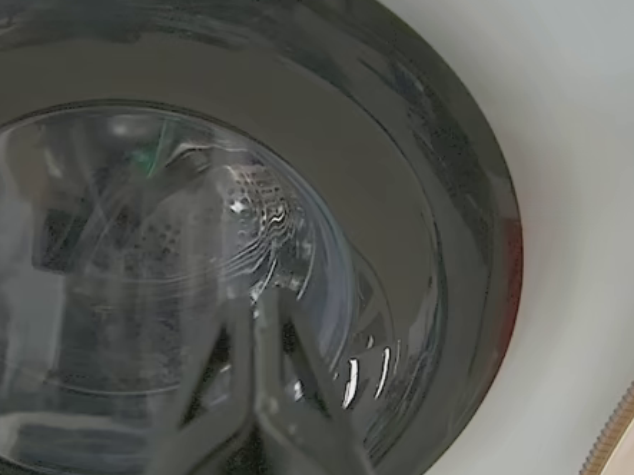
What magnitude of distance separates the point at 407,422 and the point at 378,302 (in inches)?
3.60

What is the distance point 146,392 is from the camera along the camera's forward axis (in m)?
0.507

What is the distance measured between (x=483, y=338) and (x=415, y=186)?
121mm

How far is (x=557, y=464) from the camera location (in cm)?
57.6

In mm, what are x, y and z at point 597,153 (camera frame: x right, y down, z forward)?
(178, -54, 468)

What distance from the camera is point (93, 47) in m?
0.332

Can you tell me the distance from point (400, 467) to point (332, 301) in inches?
5.09

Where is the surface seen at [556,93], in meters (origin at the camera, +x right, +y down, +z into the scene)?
(0.142, -0.086, 0.436)

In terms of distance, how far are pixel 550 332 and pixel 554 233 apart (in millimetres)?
78

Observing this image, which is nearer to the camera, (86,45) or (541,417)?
(86,45)

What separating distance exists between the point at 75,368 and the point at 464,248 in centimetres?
28.1

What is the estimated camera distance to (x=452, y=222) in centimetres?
42.6

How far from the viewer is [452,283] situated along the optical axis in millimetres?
447

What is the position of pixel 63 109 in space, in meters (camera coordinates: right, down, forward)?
(-0.132, -0.067, 0.356)

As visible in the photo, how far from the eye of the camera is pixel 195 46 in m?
0.342

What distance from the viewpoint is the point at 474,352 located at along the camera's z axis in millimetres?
468

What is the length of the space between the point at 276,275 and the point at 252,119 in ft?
0.425

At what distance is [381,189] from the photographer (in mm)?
412

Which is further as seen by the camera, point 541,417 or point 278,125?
point 541,417

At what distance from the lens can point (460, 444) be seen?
0.544m
